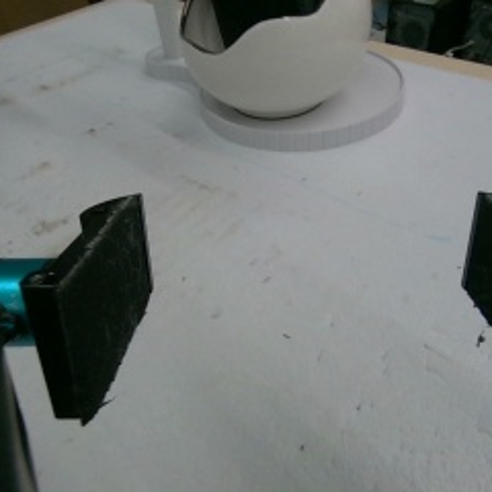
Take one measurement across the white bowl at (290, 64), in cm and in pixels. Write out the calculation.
Physical span ≈ 11.8 cm
Edges: (185, 59), (361, 59)
Span in the image = 361 - 185 = 176 px
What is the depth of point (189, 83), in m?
0.411
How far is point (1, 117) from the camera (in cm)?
39.3
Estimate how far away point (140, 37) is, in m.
0.513
